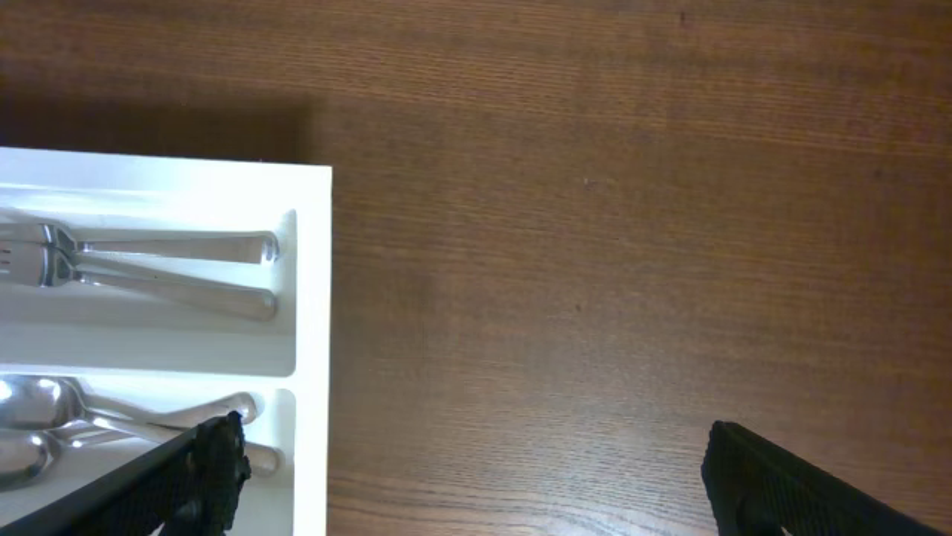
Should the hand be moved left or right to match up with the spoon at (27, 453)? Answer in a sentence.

With the gripper as reference, the spoon at (27, 453) sits to the left.

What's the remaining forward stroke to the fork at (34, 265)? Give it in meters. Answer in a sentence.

The fork at (34, 265) lies ahead of the gripper tips, along the gripper axis, by 0.196m.

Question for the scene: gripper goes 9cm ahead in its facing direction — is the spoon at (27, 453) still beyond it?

yes

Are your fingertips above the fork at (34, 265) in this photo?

No.

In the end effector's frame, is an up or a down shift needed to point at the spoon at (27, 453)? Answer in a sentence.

In the end effector's frame, the vertical direction toward the spoon at (27, 453) is down.

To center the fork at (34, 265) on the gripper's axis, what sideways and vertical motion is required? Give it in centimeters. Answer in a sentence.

To center the fork at (34, 265) on the tool axis, the gripper moves 27.2cm to the left and 5.2cm down.

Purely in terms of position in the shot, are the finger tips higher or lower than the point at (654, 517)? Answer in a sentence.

The finger tips are higher in the shot.

